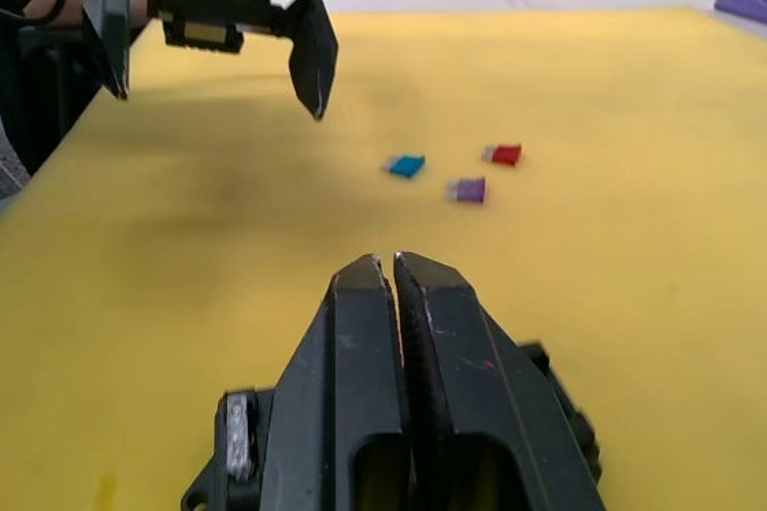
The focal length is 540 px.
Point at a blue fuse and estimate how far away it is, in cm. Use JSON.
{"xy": [404, 166], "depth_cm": 28.0}
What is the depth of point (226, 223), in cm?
24.6
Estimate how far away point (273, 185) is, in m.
0.27
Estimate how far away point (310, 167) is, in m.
0.28
